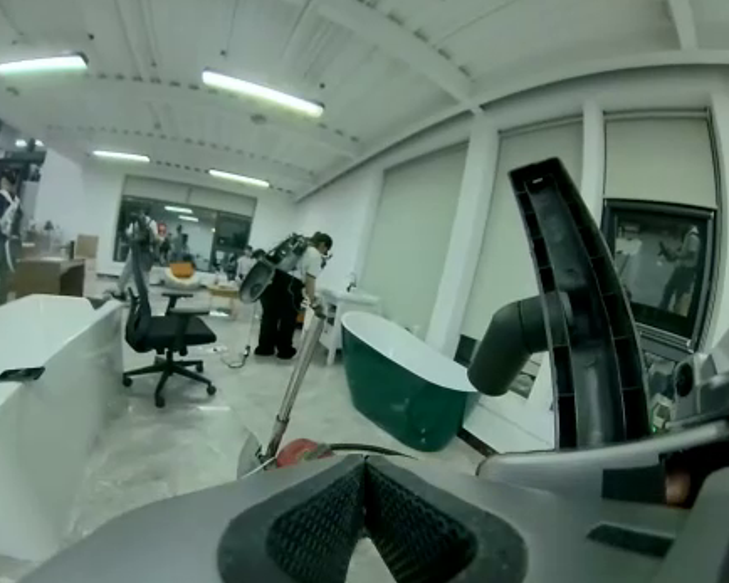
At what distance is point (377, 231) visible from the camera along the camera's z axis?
10.933 feet

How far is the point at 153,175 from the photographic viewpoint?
426.8 cm

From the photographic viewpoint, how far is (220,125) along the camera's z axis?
10.626 feet

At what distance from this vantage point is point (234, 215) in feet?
16.816

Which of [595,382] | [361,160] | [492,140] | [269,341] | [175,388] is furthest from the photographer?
[361,160]

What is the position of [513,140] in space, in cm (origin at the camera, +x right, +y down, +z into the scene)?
(125.1, -132.5, 187.8)

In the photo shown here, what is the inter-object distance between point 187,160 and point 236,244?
6.749ft

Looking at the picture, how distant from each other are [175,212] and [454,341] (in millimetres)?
5829

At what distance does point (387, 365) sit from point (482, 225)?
139.0 centimetres

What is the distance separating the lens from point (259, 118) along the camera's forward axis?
246.1 centimetres

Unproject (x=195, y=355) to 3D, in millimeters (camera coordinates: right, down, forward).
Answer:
(-1562, 551, 2028)

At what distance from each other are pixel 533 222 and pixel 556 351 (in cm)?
10.8

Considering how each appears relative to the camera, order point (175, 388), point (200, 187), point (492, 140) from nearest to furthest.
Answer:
point (175, 388), point (492, 140), point (200, 187)

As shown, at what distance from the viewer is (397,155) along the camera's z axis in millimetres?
3009

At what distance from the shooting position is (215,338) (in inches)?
60.79

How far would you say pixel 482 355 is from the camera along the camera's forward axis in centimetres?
17.6

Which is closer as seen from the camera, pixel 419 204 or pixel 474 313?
pixel 474 313

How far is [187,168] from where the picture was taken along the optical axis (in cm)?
455.3

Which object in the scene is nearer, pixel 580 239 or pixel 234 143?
pixel 580 239

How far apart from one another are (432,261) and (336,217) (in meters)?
2.167

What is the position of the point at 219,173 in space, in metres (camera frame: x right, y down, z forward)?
(-2.779, -2.356, 4.412)

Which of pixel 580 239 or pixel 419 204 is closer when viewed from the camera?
pixel 580 239

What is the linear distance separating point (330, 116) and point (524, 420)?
3640 millimetres
